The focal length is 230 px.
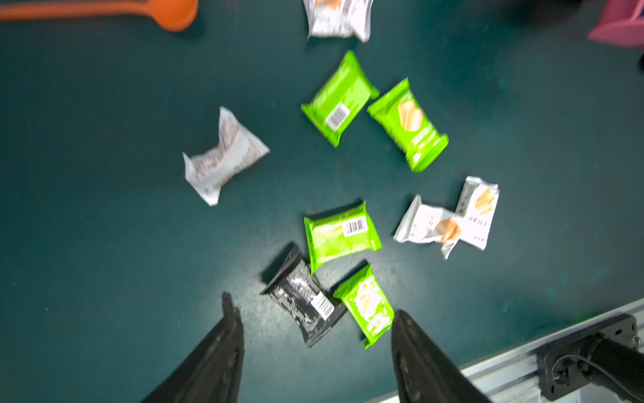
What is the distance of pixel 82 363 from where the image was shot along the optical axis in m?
0.199

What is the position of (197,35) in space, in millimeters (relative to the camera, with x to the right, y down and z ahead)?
(-115, -142, 215)

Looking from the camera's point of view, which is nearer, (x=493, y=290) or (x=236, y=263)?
(x=236, y=263)

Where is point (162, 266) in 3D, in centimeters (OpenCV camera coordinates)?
(-14.6, 6.3, 21.1)

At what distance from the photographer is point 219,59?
219 mm

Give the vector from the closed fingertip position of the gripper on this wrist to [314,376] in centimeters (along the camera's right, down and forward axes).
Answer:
(-0.4, 13.6, 15.2)

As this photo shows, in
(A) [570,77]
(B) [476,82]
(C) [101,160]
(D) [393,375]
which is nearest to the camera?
(C) [101,160]

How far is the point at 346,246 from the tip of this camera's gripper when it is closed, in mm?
143

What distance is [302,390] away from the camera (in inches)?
9.63

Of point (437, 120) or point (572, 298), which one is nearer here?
point (437, 120)

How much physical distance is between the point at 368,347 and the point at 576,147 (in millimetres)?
402

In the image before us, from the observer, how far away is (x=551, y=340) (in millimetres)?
325

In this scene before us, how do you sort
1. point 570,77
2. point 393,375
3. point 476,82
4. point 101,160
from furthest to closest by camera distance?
point 570,77 → point 476,82 → point 393,375 → point 101,160

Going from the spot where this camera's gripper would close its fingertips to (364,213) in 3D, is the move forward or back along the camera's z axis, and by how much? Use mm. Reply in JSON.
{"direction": "forward", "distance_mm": 145}

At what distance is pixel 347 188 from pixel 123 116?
22.1 cm

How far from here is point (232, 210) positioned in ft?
0.737

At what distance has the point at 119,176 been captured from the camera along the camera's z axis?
203 mm

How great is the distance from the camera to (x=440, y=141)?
0.254 meters

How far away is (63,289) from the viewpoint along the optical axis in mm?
195

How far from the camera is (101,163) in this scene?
0.199 m

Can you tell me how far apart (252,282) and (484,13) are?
41.7 cm

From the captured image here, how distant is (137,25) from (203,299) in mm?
245

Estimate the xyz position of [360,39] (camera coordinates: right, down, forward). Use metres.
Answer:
(0.047, -0.162, 0.252)

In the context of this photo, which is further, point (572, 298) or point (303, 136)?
point (572, 298)

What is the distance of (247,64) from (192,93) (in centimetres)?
5.9

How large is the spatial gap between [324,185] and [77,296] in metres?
0.241

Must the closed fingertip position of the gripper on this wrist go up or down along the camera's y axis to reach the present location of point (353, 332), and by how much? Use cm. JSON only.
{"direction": "down", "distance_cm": 9.6}
